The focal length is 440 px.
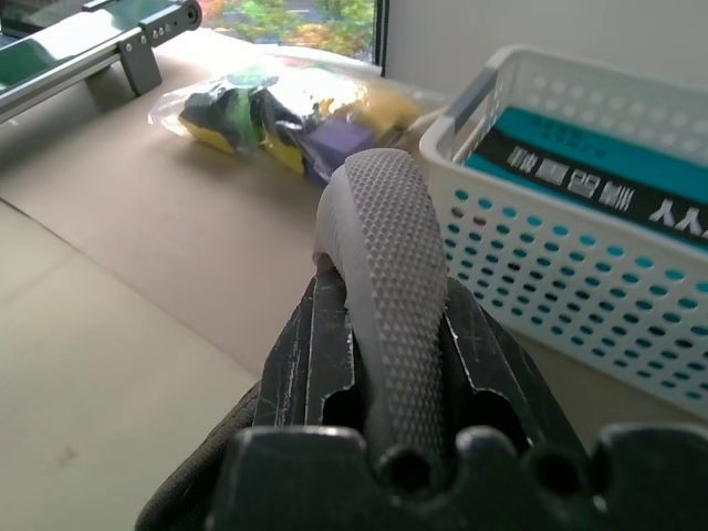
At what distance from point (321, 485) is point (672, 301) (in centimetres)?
23.8

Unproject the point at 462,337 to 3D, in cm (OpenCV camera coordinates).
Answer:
(1.7, 1.1, 6.5)

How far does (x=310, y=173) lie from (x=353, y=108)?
0.239 feet

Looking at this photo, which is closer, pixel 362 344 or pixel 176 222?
pixel 362 344

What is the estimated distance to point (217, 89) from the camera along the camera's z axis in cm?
45.0

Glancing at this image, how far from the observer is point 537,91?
333 mm

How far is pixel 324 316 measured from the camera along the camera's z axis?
6.9 centimetres

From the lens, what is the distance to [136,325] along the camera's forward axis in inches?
12.88

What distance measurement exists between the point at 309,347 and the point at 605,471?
0.137 ft

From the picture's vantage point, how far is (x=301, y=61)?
49.7 centimetres

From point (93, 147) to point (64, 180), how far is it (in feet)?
0.188

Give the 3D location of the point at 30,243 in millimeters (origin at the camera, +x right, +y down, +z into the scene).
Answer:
(-284, -17, 383)

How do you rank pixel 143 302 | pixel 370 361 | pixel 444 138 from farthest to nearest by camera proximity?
pixel 143 302, pixel 444 138, pixel 370 361

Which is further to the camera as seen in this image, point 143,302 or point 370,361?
point 143,302

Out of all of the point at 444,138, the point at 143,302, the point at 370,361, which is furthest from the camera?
the point at 143,302

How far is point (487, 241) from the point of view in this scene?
265mm

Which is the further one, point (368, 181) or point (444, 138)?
point (444, 138)

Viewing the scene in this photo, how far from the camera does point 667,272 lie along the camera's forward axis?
0.212 metres

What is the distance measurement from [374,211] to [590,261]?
0.201 meters

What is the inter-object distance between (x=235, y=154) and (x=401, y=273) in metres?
0.433

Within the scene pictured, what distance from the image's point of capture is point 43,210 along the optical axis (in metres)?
0.411

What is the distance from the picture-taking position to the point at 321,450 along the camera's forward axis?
0.183 ft

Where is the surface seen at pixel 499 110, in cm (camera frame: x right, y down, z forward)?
(11.7, -12.1, 34.5)
